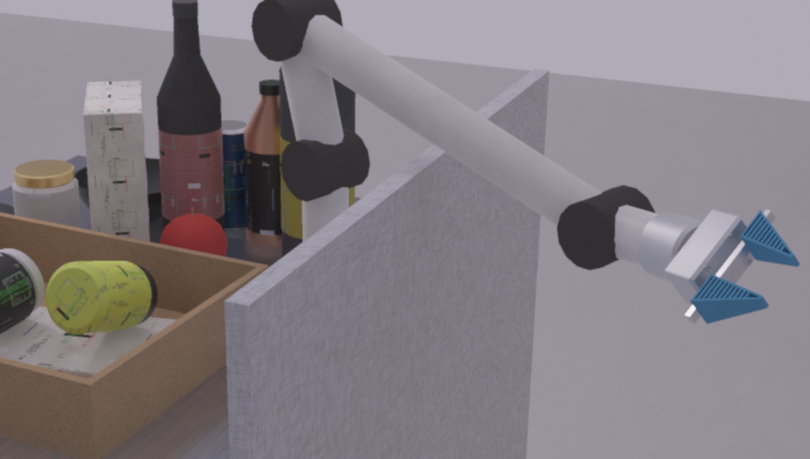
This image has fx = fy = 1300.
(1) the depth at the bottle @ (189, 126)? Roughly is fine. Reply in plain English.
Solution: 1.5m or so.
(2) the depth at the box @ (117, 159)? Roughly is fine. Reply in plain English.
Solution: 1.4m or so.
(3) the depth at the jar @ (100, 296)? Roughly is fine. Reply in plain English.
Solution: 1.2m or so.
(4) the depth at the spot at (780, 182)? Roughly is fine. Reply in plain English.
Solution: 4.6m or so.
